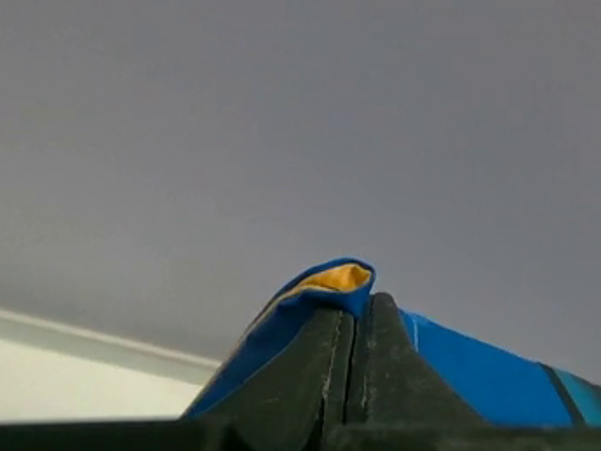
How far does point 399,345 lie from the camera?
0.350 ft

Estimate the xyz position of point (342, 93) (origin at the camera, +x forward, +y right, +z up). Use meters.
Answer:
(0.494, 0.031, 0.096)

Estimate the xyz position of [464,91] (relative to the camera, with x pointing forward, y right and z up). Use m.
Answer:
(0.498, 0.122, 0.100)

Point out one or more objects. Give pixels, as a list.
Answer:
- yellow underside (333, 275)

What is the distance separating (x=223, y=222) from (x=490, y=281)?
0.845 ft

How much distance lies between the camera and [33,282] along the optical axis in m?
0.594

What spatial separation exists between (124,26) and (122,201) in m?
0.143

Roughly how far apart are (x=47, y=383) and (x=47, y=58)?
0.909 feet

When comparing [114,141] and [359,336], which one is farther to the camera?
[114,141]

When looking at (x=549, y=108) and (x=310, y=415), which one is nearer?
(x=310, y=415)

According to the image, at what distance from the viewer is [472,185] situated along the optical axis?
0.558 m

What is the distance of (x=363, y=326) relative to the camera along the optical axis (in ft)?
0.392

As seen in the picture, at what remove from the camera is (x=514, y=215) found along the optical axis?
0.581m

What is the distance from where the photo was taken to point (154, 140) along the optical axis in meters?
0.511

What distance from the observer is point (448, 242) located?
0.598 metres

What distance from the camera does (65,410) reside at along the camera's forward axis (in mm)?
585

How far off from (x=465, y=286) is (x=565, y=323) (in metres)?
0.136

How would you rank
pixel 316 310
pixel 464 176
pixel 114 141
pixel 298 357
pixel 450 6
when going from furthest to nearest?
pixel 464 176 > pixel 114 141 > pixel 450 6 > pixel 316 310 > pixel 298 357
